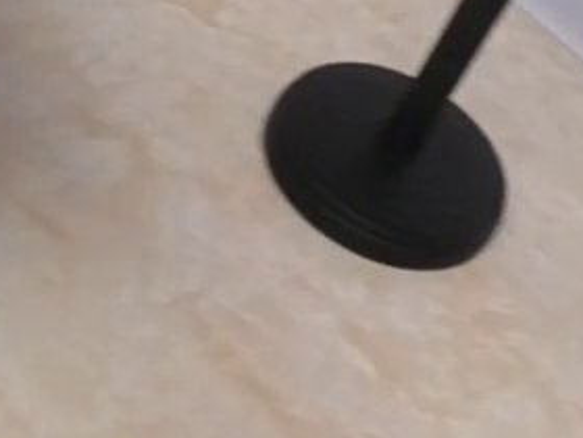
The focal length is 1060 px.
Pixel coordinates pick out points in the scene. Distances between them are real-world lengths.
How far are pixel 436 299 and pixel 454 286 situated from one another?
14 mm

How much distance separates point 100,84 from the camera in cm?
44.4

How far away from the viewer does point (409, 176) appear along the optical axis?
448 millimetres

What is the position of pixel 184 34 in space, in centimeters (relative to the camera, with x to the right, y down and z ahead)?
(-4.9, -8.5, 48.6)

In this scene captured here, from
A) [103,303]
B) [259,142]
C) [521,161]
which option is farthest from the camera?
[521,161]

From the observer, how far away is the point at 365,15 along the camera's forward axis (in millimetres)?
547

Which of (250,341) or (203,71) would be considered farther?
(203,71)

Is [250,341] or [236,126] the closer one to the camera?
[250,341]

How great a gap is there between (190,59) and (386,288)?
14.0 cm

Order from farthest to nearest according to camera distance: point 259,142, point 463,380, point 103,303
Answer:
point 259,142
point 463,380
point 103,303

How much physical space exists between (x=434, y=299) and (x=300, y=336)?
0.220ft

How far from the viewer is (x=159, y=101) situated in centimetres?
44.9

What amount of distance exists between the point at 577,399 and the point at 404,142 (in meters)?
0.129

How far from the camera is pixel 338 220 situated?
42.6 centimetres

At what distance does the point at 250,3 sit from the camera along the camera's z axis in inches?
20.49

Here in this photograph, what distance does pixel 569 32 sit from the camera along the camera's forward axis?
0.636 meters

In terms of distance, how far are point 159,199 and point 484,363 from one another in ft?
0.470

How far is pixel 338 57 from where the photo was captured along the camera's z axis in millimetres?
514

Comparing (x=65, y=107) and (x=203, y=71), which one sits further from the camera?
(x=203, y=71)

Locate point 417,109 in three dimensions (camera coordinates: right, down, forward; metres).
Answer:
(0.052, -0.046, 0.439)

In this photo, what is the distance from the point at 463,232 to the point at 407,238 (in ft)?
0.095

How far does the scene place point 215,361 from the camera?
370mm

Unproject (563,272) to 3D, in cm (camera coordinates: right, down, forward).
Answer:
(12.2, 2.3, 46.8)
